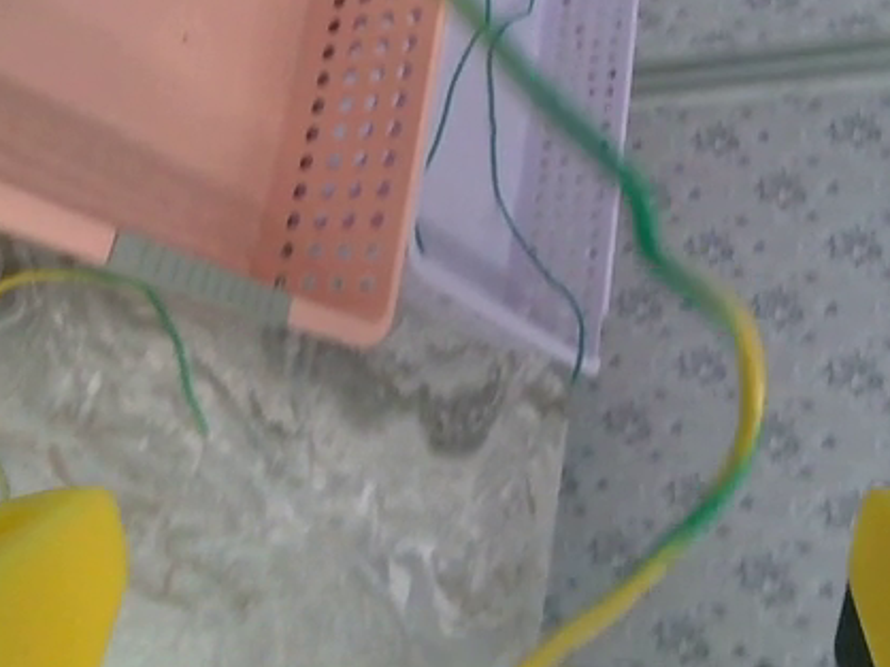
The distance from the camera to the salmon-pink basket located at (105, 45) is 0.33 m.
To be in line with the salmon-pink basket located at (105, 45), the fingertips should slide 0.15 m to the left.
